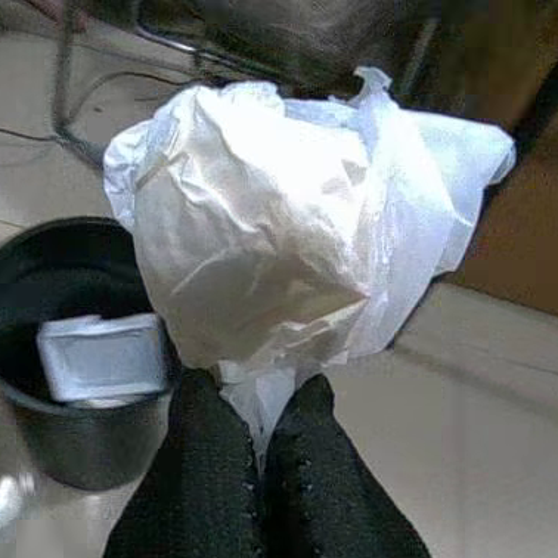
The crumpled white plastic bag at (279, 238): how wide? [inches]
Answer: 1.9
